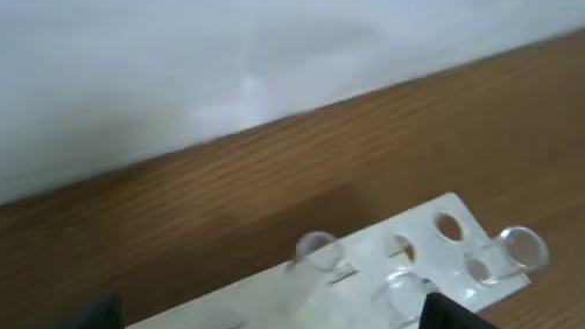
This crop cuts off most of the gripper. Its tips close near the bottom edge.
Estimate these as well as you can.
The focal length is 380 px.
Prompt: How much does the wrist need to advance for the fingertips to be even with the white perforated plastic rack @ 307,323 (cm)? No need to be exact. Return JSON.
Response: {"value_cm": 4}

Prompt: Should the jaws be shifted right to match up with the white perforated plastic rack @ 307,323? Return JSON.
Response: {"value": true}

